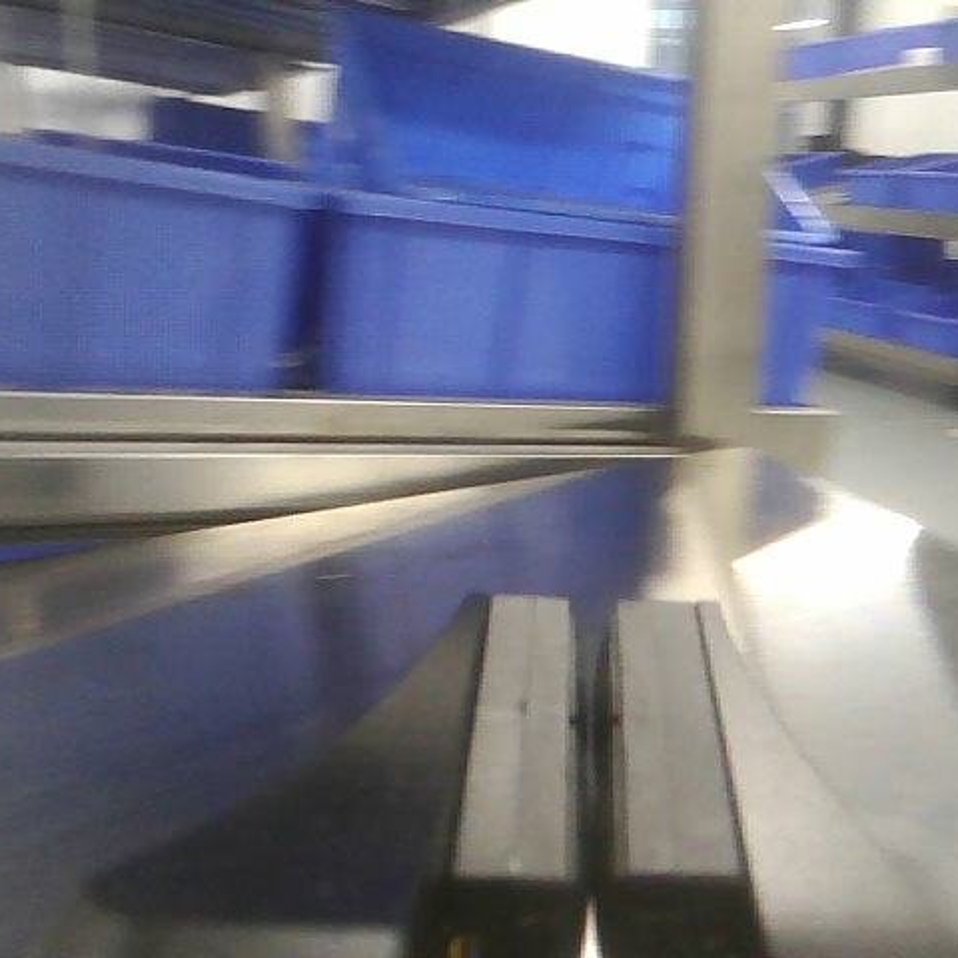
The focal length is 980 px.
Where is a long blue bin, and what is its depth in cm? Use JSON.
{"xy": [104, 270], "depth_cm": 62.5}
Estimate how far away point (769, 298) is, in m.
0.820
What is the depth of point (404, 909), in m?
0.063
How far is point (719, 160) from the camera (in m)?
0.730
